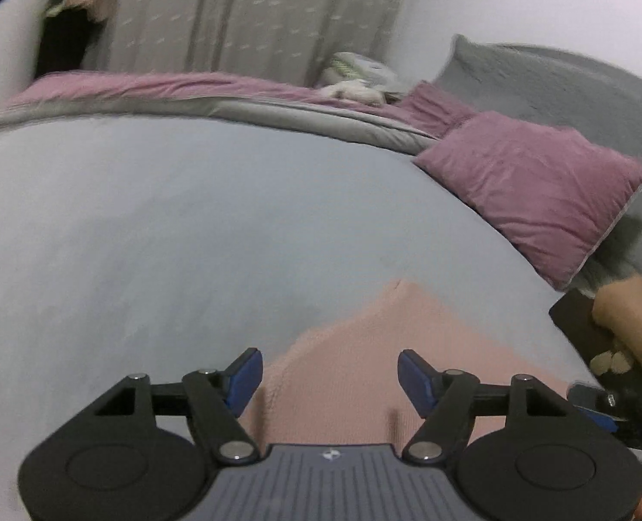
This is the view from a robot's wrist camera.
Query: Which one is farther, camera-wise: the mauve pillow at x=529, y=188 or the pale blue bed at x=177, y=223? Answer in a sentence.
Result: The mauve pillow sits farther back.
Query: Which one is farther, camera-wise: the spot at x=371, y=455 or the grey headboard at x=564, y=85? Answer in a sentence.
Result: The grey headboard at x=564, y=85 sits farther back.
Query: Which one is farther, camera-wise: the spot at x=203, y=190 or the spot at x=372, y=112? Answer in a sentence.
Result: The spot at x=372, y=112 sits farther back.
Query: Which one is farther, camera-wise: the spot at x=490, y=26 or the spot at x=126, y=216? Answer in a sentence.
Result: The spot at x=490, y=26 sits farther back.
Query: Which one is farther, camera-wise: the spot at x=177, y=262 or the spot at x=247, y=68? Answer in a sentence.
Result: The spot at x=247, y=68 sits farther back.
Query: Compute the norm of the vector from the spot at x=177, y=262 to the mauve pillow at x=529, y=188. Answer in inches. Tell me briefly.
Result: About 29.4 inches apart.
